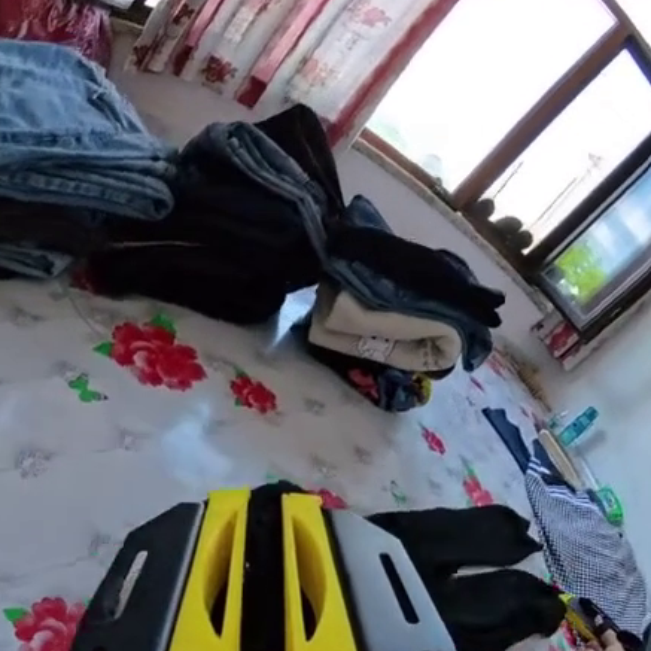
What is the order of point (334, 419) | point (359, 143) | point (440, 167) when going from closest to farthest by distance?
point (334, 419), point (359, 143), point (440, 167)

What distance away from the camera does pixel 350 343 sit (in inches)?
42.23

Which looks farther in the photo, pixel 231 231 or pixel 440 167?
pixel 440 167

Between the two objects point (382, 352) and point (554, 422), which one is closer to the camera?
point (382, 352)

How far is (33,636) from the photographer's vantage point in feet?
0.918

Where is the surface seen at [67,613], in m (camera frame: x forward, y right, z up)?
(0.324, -0.287, -0.294)

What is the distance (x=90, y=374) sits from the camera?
24.96 inches

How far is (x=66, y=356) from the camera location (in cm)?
63.3

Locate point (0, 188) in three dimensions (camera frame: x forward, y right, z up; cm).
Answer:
(54.1, -47.5, 26.0)

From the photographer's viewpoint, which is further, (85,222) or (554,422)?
(554,422)

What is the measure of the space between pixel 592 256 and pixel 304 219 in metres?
2.938

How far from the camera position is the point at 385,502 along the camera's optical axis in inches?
33.32

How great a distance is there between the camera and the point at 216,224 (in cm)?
88.8

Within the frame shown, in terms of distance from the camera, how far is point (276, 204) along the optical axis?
916 millimetres

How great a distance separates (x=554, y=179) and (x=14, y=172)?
338.9 cm

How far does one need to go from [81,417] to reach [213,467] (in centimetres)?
22.7

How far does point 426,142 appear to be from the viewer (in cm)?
281.6

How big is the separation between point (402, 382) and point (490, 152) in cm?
243.8

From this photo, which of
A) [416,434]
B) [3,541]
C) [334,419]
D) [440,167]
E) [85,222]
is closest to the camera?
[3,541]

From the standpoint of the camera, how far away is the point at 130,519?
471 mm

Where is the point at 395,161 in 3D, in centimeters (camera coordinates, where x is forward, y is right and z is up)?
(272.3, 45.1, 107.1)

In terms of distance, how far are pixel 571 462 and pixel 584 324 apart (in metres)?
0.916

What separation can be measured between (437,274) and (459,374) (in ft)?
3.607
